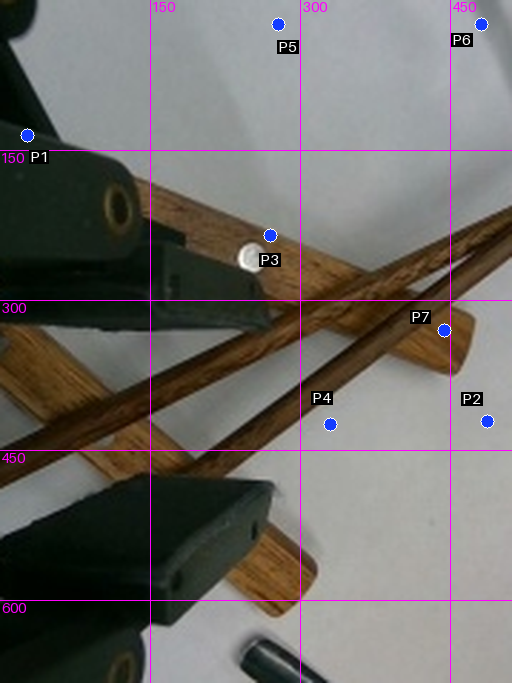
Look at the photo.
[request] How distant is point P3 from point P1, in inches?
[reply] approximately 2.7 inches
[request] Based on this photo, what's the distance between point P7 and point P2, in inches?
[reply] approximately 1.3 inches
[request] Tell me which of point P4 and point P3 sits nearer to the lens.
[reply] point P3
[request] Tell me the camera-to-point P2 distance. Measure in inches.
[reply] approximately 6.4 inches
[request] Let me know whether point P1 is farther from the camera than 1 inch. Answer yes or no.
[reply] yes
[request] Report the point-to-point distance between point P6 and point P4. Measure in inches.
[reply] approximately 4.2 inches
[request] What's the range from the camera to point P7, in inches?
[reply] approximately 5.8 inches
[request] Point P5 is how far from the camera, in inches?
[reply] approximately 5.6 inches
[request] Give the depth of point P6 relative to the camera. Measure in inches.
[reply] approximately 6.1 inches
